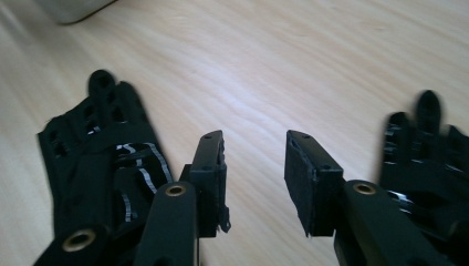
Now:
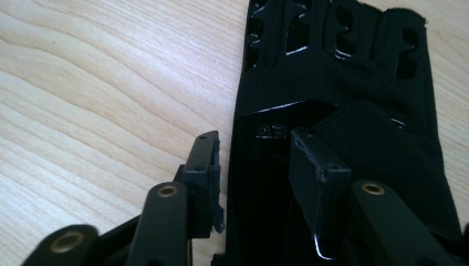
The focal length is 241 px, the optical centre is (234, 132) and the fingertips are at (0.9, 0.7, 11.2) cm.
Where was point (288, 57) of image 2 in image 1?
[416, 163]
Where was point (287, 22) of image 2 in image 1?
[415, 141]
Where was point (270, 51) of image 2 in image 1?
[402, 156]
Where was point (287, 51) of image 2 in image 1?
[415, 159]
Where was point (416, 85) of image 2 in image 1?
out of view
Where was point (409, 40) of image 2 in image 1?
out of view
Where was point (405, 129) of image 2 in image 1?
out of view
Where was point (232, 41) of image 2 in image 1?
[370, 141]
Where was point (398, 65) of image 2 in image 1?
out of view
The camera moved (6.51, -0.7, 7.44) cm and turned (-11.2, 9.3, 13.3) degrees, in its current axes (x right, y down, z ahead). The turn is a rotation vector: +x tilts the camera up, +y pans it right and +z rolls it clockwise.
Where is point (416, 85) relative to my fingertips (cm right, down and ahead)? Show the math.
Same point in image 1: out of view, so can't triangulate
Depth ≈ 10.9 cm
Right of the camera = (x - centre x) · depth / focal length = (416 - 234) · 10.9 / 241 = 8.2 cm
Down from the camera = (y - centre y) · depth / focal length = (85 - 132) · 10.9 / 241 = -2.1 cm
Offset = (right, down, depth) - fingertips = (8.2, -2.1, 10.9) - (0.9, 0.7, 11.2) = (7.3, -2.8, -0.3) cm
Would closing now pinch that exact spot? no
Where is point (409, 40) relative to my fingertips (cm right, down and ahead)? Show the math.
Same point in image 1: out of view, so can't triangulate
Depth ≈ 11.8 cm
Right of the camera ≈ 8.7 cm
Down from the camera ≈ -4.6 cm
Offset = (right, down, depth) - fingertips = (8.7, -4.6, 11.8) - (0.9, 0.7, 11.2) = (7.8, -5.3, 0.6) cm
Would closing now pinch that exact spot? no
